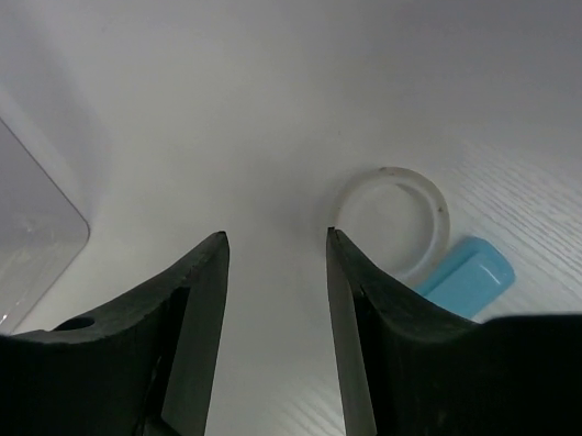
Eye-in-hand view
Operator: left or right of the gripper, the blue eraser?
Robot: right
Operator: How far away does the blue eraser sit from the point where this was shot?
Robot: 16.9 cm
